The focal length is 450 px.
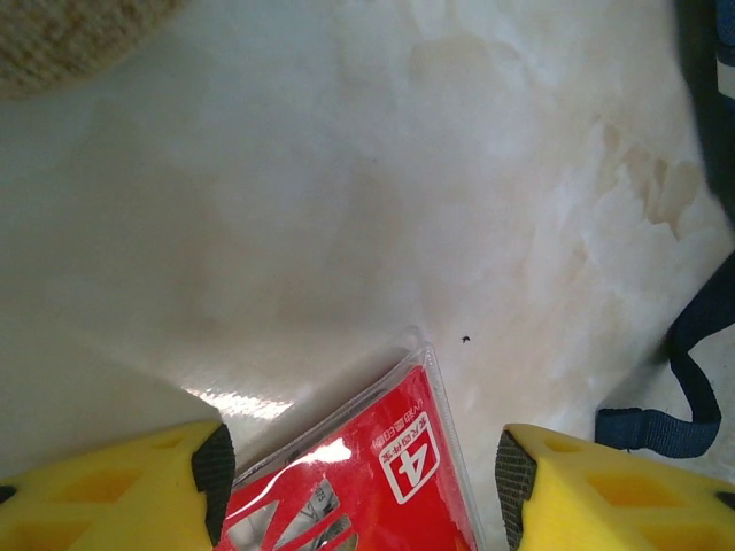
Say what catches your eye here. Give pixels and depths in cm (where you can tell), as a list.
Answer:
- strap (698, 397): 18.2 cm
- student bag (727, 78)

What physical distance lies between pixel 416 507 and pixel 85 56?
128 millimetres

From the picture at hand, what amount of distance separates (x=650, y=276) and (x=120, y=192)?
0.19 m

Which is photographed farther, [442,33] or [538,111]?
[538,111]

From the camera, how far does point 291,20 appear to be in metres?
0.08

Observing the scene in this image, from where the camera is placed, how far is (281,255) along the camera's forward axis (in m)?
0.09

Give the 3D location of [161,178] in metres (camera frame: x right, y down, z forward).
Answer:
(-0.032, -0.016, 0.073)

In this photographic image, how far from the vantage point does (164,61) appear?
6.9 cm

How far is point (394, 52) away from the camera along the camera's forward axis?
89 millimetres

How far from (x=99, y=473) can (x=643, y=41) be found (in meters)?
0.17

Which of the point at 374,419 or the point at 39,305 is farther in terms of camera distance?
the point at 374,419

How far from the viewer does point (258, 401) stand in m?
0.10

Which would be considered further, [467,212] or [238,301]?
[467,212]

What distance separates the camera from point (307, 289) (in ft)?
0.31

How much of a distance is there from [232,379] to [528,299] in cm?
9.1

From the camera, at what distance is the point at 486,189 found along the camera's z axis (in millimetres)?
114

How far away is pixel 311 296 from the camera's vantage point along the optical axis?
9.5cm

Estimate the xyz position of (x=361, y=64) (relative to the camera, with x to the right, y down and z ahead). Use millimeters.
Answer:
(0, -41, 86)
